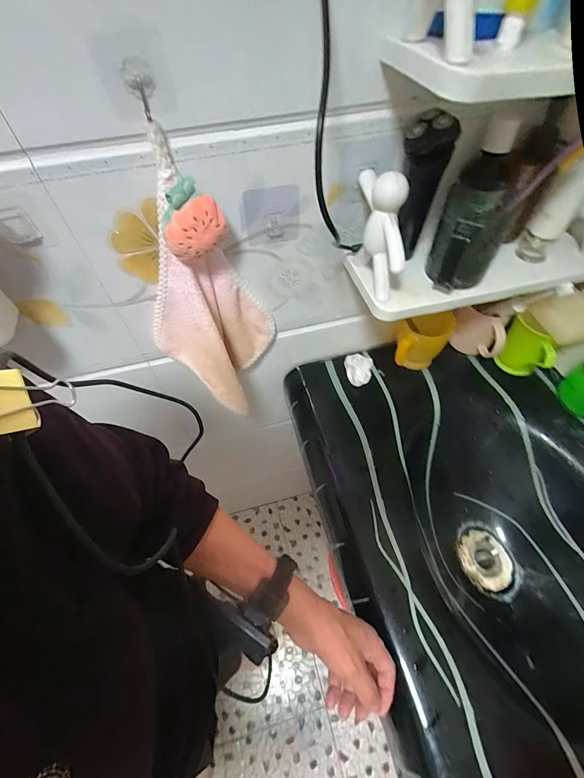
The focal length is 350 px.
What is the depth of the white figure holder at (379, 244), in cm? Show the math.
Edges: (384, 172), (381, 302)
True size ≈ 14.8 cm
Size in pixels = sqrt((384 - 381)^2 + (302 - 172)^2) = 130 px
Depth = focal length * true size / size in pixels = 350 * 14.8 / 130 = 39.8 cm
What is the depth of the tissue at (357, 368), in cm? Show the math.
Edges: (358, 353), (358, 387)
True size ≈ 6.3 cm
Size in pixels = 387 - 353 = 34 px
Depth = focal length * true size / size in pixels = 350 * 6.3 / 34 = 64.9 cm
